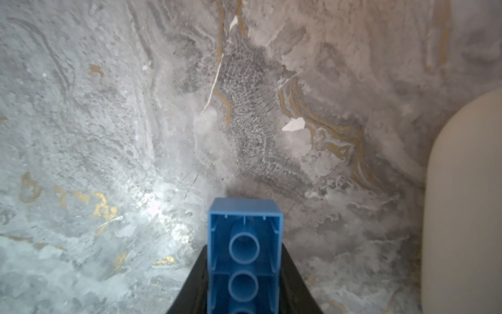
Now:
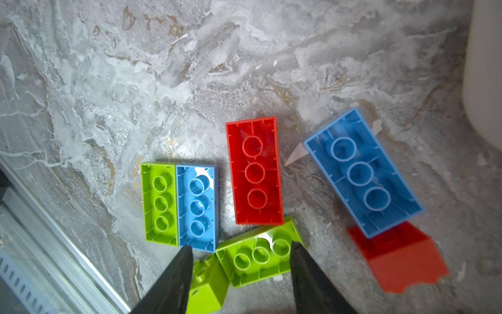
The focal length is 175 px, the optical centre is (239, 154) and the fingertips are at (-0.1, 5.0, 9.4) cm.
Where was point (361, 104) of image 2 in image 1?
[332, 305]
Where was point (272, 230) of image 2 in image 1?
out of view
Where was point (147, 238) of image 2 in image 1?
out of view
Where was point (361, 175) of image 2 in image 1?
out of view
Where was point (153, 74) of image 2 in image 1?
[71, 263]
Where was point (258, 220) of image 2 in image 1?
out of view
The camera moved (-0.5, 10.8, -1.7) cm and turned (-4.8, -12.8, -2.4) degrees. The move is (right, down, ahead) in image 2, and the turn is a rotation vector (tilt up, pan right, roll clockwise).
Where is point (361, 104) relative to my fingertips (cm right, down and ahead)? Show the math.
Match in image 1: (332, 305)
Lens distortion: small
Without the rotation = (332, 305) rotated by (4.8, 12.8, 2.4) degrees = (373, 306)
Disparity in y = 306 − 104 = 202 px
Pixels from centre = 306 − 154 = 152 px
Depth = (focal length × move down − pixels from centre × move ahead) ÷ disparity = (175 × 10.8 − 152 × (-1.7)) ÷ 202 = (1890 − (-258.4)) ÷ 202 = 2148.4 ÷ 202 = 10.6 cm
Right of the camera ≈ 7.5 cm
Down from the camera ≈ -2.8 cm
From the fingertips = (right, down, depth) − fingertips = (7.5, -2.8, 10.6) − (-0.1, 5.0, 9.4) = (7.6, -7.8, 1.2) cm
Between the fingers? no
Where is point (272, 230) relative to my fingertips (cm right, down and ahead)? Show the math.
Match in image 1: out of view, so can't triangulate
Estimated depth ≈ 12.8 cm
Right of the camera ≈ 2.4 cm
Down from the camera ≈ 5.3 cm
From the fingertips = (right, down, depth) − fingertips = (2.4, 5.3, 12.8) − (-0.1, 5.0, 9.4) = (2.5, 0.3, 3.4) cm
Between the fingers? no
